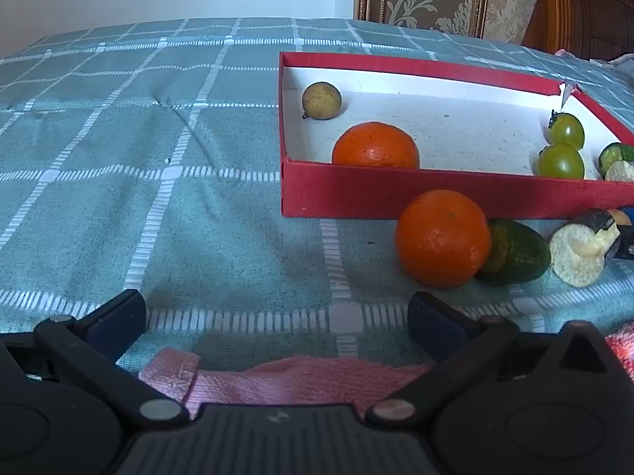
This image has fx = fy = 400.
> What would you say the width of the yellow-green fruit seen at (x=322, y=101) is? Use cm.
2.9
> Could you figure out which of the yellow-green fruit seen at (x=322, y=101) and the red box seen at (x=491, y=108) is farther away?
red box
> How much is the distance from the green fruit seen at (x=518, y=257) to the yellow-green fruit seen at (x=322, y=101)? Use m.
0.177
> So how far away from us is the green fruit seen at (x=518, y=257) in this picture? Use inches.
6.1
